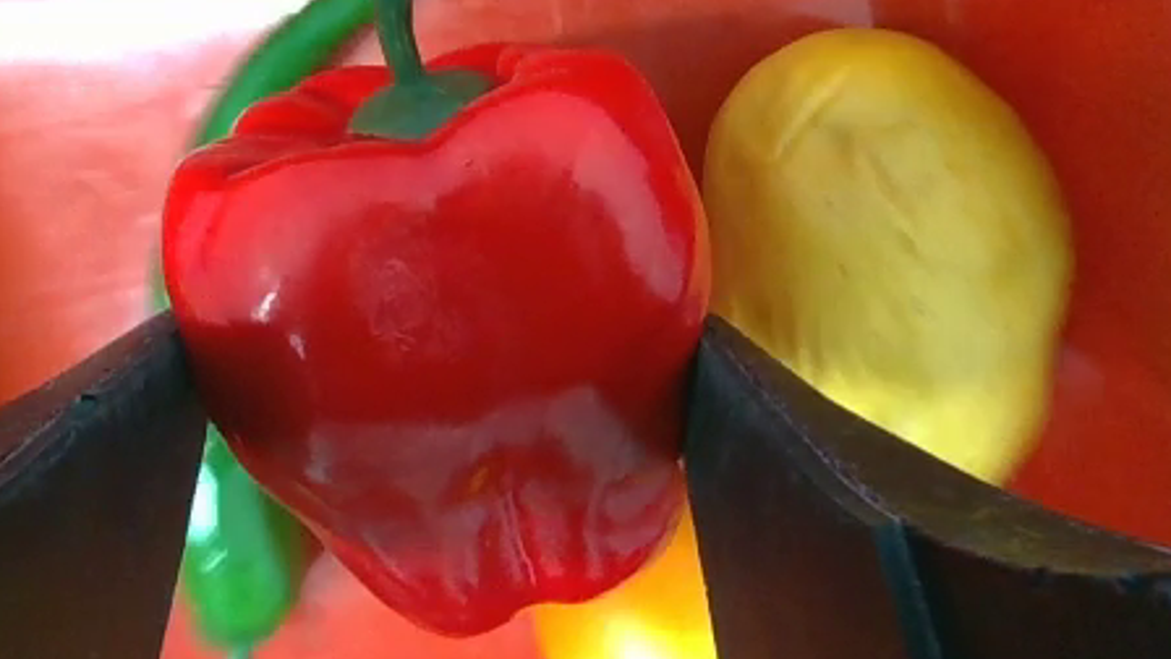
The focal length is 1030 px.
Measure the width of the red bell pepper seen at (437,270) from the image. Best guess: 7.9 centimeters.
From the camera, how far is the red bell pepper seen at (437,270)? Its depth is about 12.0 centimeters.
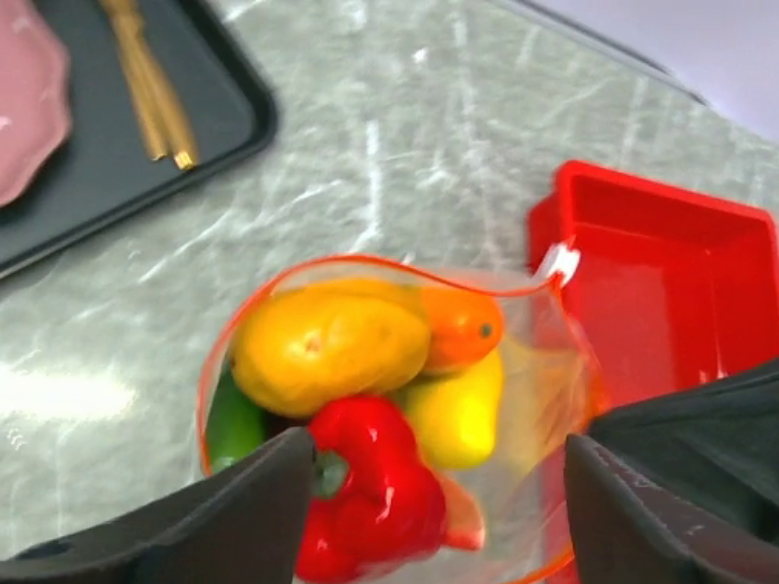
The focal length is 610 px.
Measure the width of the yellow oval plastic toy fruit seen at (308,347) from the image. Best guess: 4.6 centimeters.
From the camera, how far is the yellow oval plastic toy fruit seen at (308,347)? Its depth is about 24.2 centimeters.
